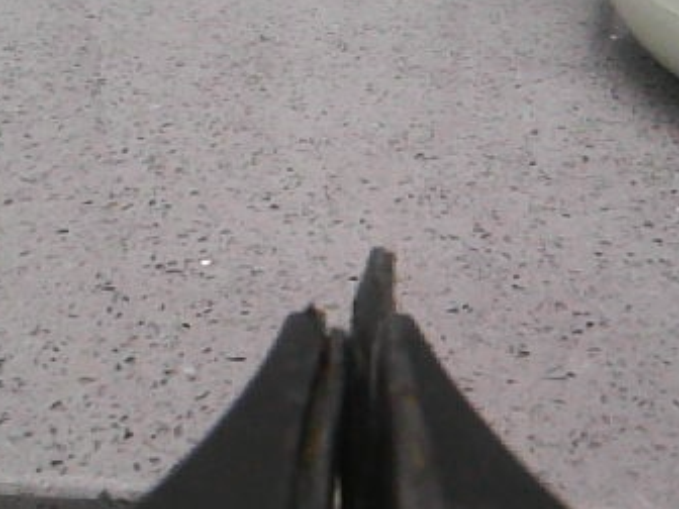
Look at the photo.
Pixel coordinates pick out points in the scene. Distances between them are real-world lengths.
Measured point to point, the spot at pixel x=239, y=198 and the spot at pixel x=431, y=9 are 16.1 centimetres apart.
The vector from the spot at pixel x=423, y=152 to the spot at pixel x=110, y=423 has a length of 13.3 centimetres.
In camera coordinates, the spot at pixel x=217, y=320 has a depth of 22.7 centimetres.
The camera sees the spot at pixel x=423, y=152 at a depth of 29.4 centimetres.
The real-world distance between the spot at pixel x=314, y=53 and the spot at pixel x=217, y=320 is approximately 15.3 centimetres.
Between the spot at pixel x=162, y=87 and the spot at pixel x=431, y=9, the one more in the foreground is the spot at pixel x=162, y=87.
